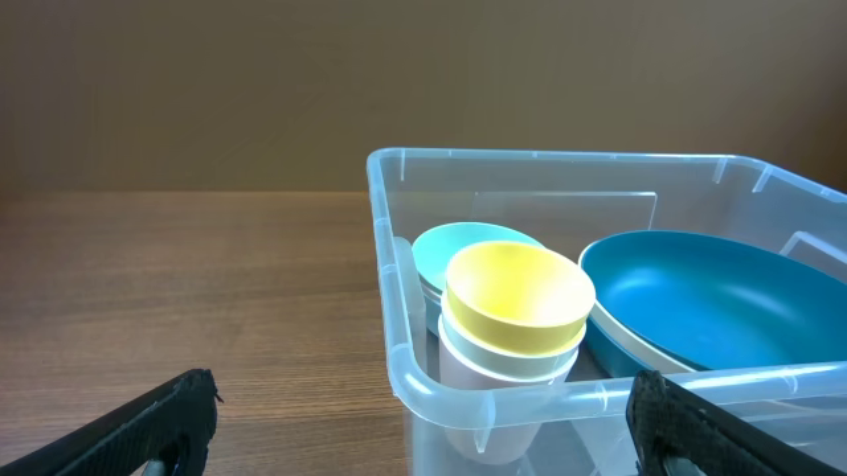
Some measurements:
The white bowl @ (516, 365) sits 4.6 inches from the gripper's fingertips.
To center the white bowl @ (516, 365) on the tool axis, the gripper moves 1.7 inches right and 2.7 inches down.
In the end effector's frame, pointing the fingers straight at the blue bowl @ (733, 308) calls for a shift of 10.3 inches right and 5.5 inches down.
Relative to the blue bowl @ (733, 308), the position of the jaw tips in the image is lower.
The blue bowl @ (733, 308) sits 14.7 inches from the gripper's fingertips.
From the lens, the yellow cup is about 9.2 inches away.
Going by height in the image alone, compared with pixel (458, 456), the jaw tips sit higher.
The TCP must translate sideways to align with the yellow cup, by 2.0 inches right.
